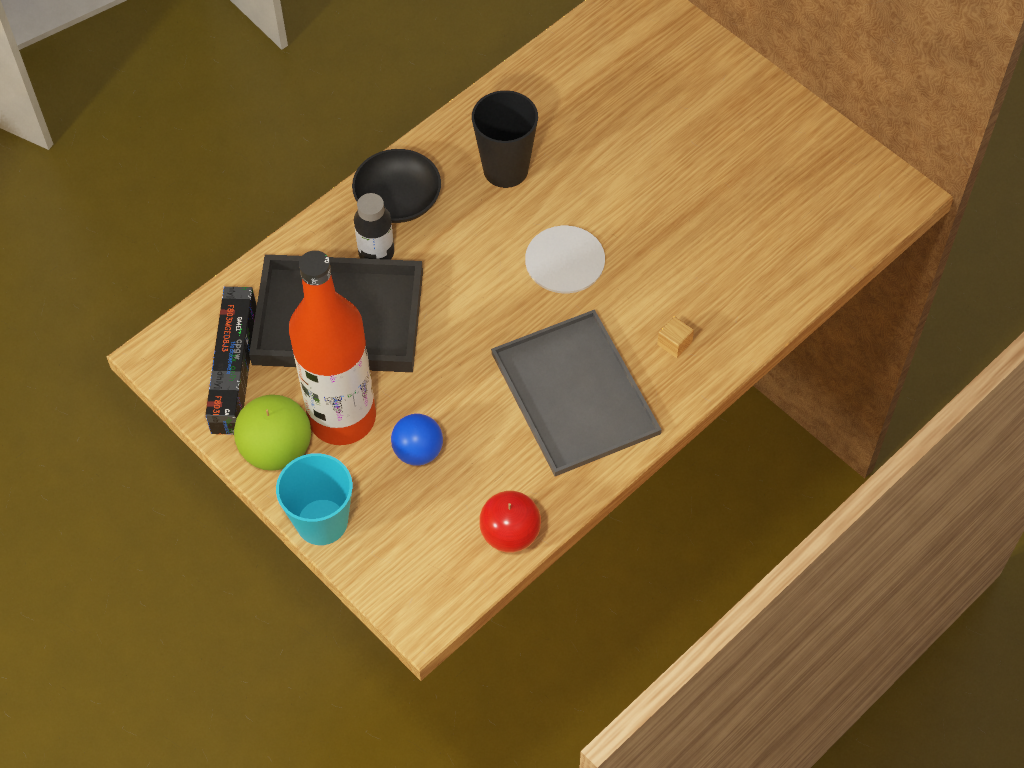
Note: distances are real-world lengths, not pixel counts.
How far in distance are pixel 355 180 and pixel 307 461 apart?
0.407 meters

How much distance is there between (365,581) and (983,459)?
2.205 feet

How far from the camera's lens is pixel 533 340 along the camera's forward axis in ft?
6.744

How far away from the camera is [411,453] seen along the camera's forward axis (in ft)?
6.360

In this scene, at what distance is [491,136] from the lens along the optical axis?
2.163m

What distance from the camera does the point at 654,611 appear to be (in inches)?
104.73

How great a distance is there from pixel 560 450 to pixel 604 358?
5.07 inches

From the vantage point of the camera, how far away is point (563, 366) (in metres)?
2.038

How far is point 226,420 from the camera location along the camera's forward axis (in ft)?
6.468

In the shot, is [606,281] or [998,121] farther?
[998,121]

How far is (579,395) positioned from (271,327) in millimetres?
363

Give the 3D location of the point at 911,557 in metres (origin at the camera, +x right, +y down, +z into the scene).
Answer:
(0.443, 0.193, 2.001)

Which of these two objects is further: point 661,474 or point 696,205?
point 661,474

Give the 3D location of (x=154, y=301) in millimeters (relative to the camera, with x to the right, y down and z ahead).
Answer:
(-584, -135, 2945)

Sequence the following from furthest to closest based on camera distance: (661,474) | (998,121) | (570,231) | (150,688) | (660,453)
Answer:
(998,121) → (661,474) → (150,688) → (570,231) → (660,453)

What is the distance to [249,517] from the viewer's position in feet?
9.003

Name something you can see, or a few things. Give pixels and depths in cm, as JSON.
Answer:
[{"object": "box", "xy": [231, 359], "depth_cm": 199.9}]

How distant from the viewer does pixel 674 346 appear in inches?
79.86
